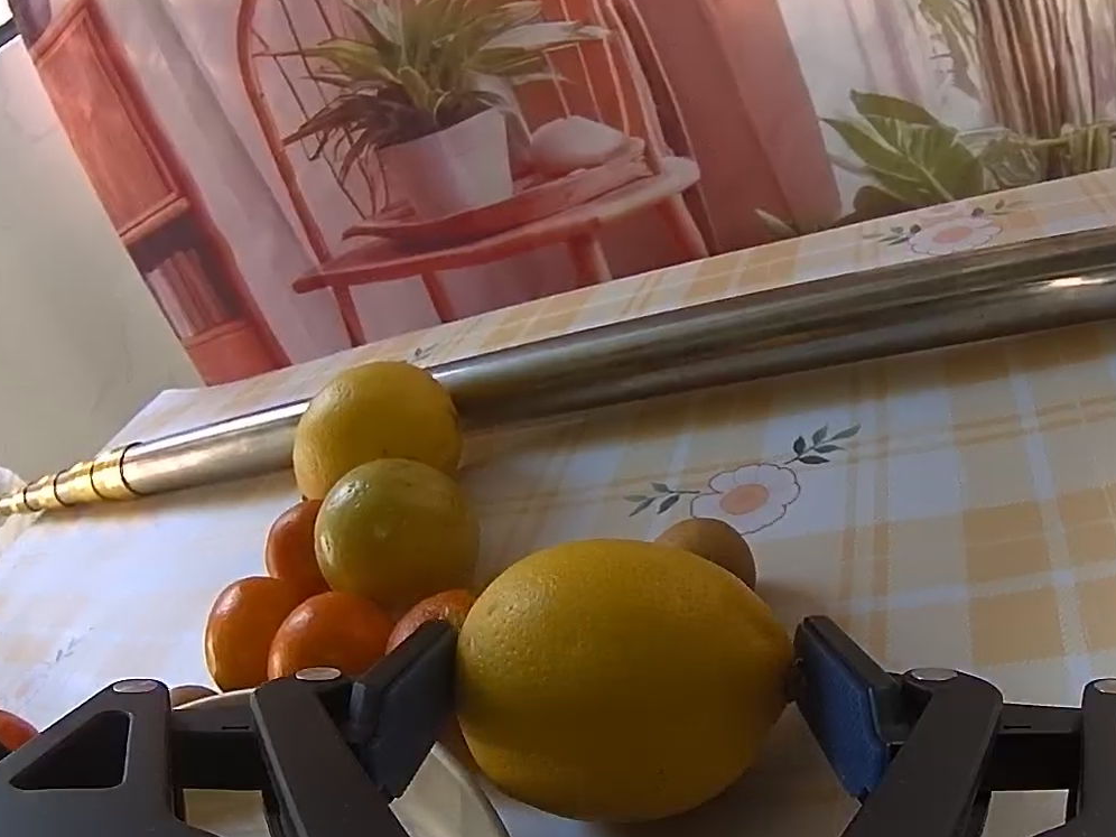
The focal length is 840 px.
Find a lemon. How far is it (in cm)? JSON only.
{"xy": [624, 678], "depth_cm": 11.6}
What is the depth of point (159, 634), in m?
0.286
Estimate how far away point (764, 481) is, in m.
0.232
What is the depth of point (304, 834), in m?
0.061
